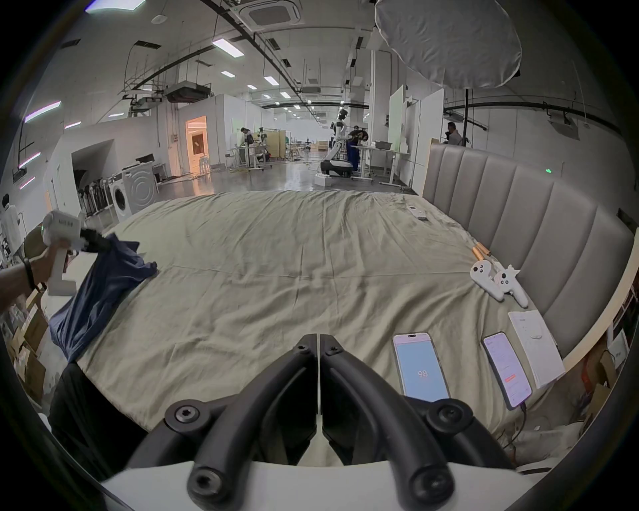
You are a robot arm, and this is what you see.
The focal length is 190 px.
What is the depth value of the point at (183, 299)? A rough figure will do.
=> approx. 0.3 m
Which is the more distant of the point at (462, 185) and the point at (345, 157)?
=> the point at (345, 157)
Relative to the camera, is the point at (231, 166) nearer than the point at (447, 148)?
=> no
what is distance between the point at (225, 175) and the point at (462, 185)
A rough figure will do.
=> approx. 5.8 m
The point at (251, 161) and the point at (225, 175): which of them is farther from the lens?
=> the point at (251, 161)
